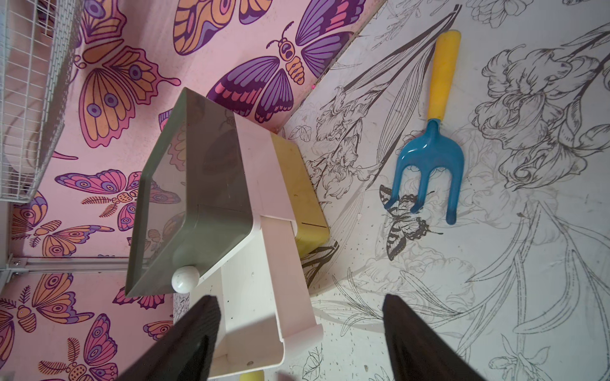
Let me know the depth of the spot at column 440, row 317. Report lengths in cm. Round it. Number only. 22
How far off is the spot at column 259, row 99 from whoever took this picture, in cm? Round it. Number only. 46
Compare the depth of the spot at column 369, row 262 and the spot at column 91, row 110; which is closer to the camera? spot at column 369, row 262
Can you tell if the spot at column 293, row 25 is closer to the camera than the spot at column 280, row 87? Yes
